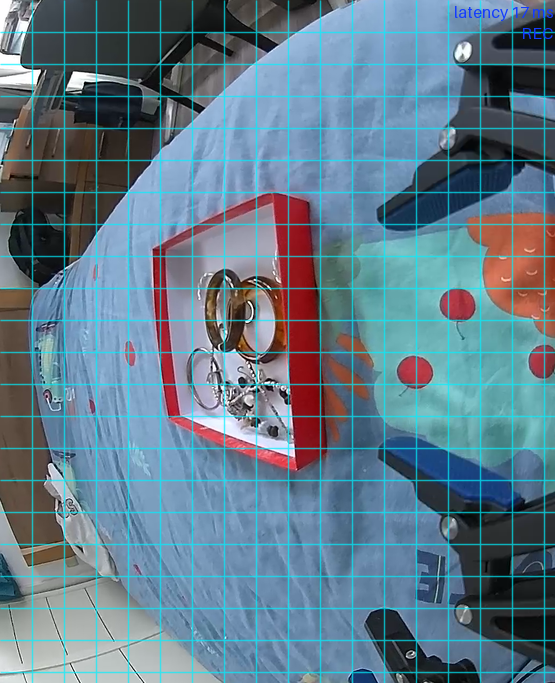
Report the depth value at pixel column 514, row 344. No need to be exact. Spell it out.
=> fifteen centimetres
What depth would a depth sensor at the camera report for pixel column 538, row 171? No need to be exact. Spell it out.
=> twelve centimetres
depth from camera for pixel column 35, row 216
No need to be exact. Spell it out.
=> one hundred twenty-three centimetres
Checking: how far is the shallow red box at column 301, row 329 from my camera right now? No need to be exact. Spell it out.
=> twenty-three centimetres
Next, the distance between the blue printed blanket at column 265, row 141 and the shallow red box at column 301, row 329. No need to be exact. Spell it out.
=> eighteen centimetres
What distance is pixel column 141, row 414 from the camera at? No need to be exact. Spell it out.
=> fifty-two centimetres
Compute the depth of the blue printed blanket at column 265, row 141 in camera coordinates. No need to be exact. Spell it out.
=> twenty-six centimetres
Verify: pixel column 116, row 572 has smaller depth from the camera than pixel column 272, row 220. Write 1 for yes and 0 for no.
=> 0
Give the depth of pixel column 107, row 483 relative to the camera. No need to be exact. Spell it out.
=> seventy-nine centimetres
